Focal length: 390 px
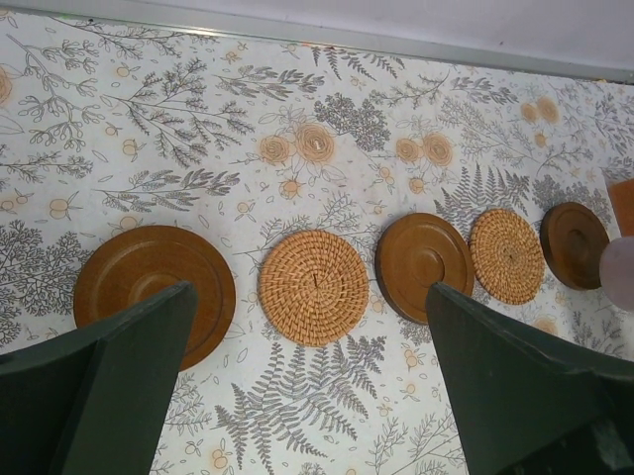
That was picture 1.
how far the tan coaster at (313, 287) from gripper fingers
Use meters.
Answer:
About 0.18 m.
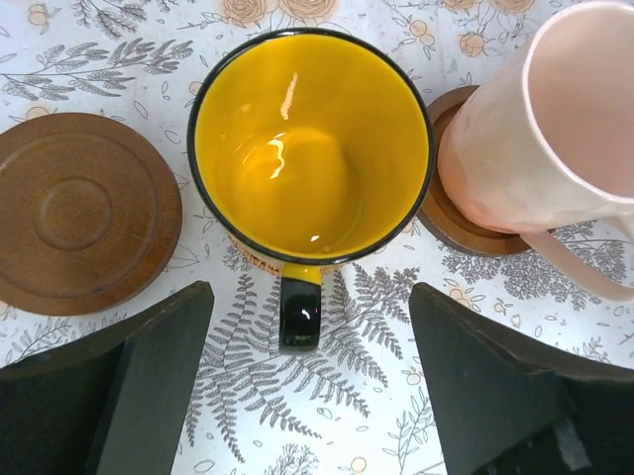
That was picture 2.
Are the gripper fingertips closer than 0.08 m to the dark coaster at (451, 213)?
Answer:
no
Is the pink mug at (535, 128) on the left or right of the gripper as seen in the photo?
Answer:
Easy: right.
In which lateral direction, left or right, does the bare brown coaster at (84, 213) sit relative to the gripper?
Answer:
For the bare brown coaster at (84, 213), it's left.
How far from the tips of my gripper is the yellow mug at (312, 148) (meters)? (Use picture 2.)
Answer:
0.10 m, roughly.
